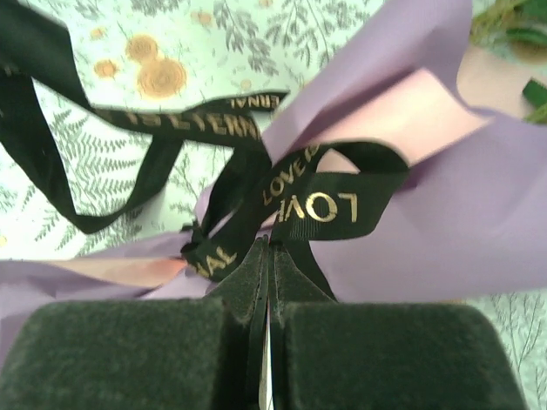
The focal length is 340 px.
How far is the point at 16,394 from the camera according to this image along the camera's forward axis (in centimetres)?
2.9

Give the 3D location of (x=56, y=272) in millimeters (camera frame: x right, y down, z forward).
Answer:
(-111, 34, 173)

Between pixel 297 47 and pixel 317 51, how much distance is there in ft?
0.06

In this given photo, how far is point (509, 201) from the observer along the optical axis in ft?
0.68

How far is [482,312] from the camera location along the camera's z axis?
9.45 inches

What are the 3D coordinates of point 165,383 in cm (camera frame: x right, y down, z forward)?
(-0.9, 1.6, 3.0)

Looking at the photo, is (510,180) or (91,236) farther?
(91,236)

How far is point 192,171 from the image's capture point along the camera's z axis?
282mm

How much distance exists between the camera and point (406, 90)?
230 mm

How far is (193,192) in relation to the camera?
276mm

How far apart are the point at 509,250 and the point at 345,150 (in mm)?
120

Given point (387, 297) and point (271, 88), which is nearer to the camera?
point (387, 297)

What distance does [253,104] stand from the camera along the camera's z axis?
292 millimetres

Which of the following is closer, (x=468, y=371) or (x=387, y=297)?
(x=468, y=371)

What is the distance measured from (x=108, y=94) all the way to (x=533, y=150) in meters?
0.34

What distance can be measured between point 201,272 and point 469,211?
0.16 metres

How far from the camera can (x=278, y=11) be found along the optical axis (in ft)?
1.09

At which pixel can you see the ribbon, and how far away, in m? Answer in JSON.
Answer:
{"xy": [325, 205], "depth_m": 0.124}
